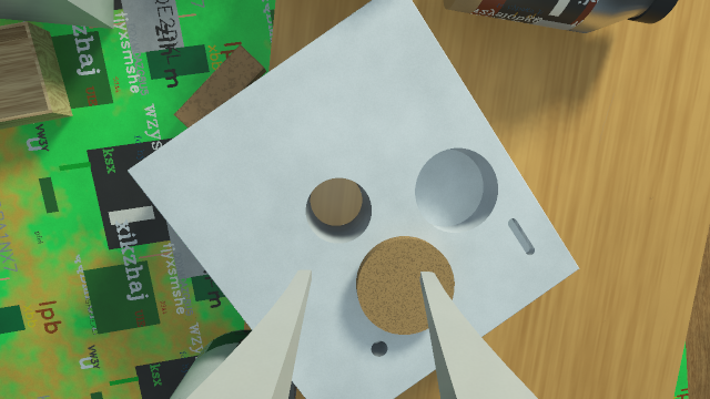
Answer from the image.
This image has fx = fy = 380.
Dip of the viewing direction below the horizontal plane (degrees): 83°
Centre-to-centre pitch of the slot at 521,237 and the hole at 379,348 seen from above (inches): 4.1 inches
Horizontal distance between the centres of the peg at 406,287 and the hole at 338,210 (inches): 2.2 inches
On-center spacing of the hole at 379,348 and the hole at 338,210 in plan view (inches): 3.3 inches
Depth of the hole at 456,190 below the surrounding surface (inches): 0.8 inches
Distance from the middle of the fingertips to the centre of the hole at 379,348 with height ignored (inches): 2.5 inches
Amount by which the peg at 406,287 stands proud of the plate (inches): 0.3 inches
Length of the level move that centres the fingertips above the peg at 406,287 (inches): 1.4 inches
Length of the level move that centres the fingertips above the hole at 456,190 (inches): 2.5 inches
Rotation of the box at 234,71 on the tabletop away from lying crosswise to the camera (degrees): 46°
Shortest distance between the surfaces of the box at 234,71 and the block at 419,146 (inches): 0.2 inches
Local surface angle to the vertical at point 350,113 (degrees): 90°
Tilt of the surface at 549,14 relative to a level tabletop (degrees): 74°
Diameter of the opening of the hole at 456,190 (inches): 1.9 inches
